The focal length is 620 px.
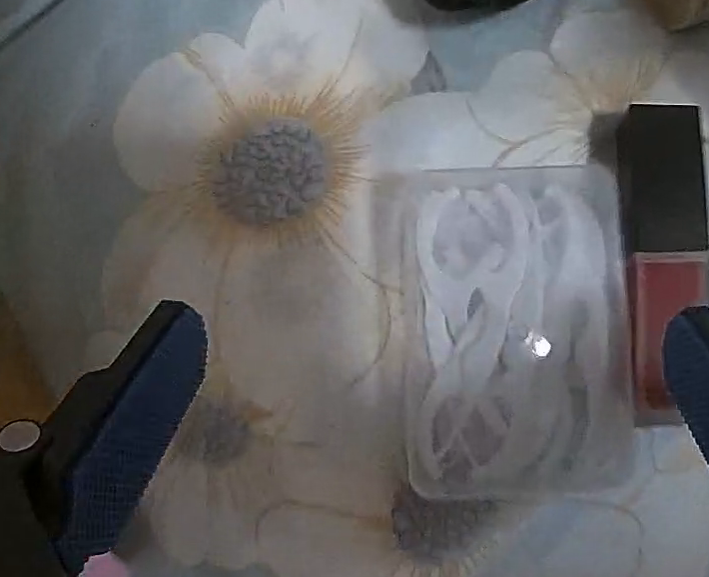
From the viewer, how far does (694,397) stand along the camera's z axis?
0.092m

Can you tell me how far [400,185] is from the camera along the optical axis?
20.5 cm

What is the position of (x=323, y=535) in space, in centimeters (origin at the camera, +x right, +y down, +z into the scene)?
(-1.2, 8.3, 19.5)

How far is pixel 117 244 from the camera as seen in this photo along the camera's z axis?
0.223 meters

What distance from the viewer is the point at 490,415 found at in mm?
187

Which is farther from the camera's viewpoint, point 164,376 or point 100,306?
point 100,306

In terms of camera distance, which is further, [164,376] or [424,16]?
[424,16]

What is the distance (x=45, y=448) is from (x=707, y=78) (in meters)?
0.225

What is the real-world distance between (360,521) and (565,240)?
0.112 m

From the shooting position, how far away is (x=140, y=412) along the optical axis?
0.096 meters

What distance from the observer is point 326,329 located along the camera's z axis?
8.06 inches

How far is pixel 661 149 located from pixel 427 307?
0.291ft

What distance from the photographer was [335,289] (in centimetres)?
20.6

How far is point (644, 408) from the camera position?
17.0 centimetres

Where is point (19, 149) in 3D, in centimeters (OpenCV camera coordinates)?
(-13.5, -4.8, 21.4)

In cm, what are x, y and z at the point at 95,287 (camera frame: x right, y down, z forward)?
(-10.0, 0.3, 22.2)

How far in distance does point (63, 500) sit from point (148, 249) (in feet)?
0.516

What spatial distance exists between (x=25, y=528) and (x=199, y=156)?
17.2 cm

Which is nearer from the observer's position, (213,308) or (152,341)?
(152,341)

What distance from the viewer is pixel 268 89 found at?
8.42 inches

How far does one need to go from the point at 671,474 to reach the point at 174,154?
0.674ft
